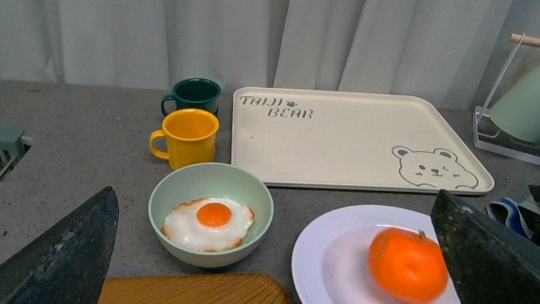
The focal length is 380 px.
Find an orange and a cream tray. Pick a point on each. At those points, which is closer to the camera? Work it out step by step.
Orange: pixel (406, 263), depth ≈ 35.0 cm
Cream tray: pixel (295, 136), depth ≈ 62.1 cm
Compare the depths: 35.0 < 62.1
Answer: orange
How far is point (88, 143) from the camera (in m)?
0.58
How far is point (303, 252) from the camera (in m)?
0.39
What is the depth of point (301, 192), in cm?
51.8
